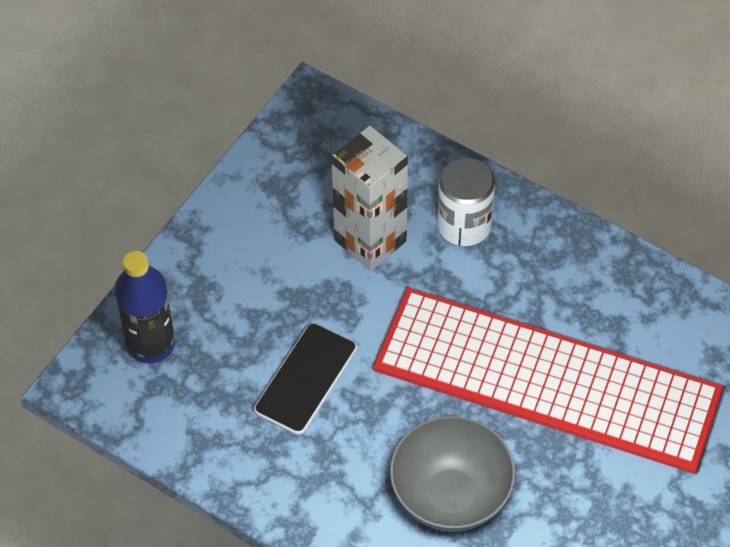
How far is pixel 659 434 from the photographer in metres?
2.683

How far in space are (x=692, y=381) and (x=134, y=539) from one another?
1021mm

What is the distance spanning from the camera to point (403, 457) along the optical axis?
8.681 ft

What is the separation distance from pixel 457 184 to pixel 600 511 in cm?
46.9

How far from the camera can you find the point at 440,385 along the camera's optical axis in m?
2.727

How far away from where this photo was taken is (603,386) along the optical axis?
8.926 ft

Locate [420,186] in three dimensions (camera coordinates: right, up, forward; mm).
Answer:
(77, 120, 2907)

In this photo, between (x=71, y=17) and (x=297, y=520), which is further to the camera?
(x=71, y=17)

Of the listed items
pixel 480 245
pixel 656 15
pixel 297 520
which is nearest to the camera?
pixel 297 520

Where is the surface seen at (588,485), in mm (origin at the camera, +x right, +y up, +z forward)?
(281, -268, 2665)

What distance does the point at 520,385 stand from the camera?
8.931 ft

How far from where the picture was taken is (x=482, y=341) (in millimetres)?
2761

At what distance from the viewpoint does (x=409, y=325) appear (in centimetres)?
277.1

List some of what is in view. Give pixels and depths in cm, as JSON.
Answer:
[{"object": "keyboard", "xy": [550, 379], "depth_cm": 272.7}, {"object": "can", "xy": [465, 201], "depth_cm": 276.3}]

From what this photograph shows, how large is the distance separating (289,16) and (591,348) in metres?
1.322

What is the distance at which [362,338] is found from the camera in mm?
2781

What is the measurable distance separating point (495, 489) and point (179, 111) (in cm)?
133.8

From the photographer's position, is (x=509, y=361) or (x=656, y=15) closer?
(x=509, y=361)
